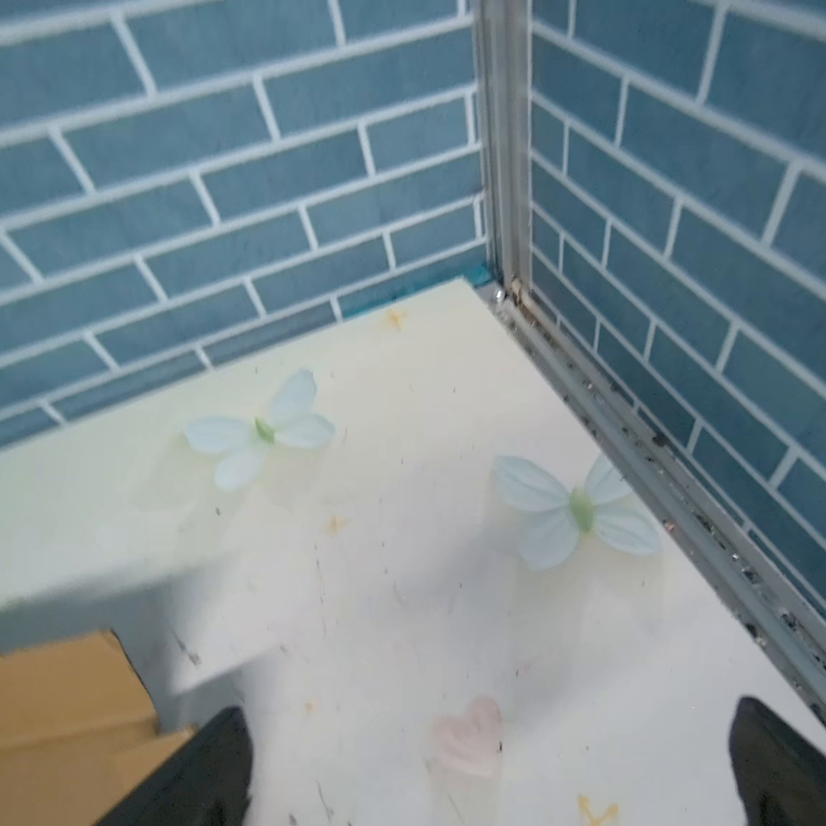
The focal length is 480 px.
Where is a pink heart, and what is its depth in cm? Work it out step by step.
Location: (468, 738)
Endpoints: (432, 732), (502, 737)
Size in the image = √((502 - 432)² + (737 - 732)²) = 70 px
True size ≈ 3.6 cm
Distance from the camera = focal length · true size / size in the image = 480 · 3.6 / 70 = 24.7 cm
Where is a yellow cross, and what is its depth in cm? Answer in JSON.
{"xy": [611, 813], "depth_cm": 22.2}
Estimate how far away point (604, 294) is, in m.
0.393
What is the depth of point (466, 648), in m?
0.269
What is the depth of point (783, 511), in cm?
30.4
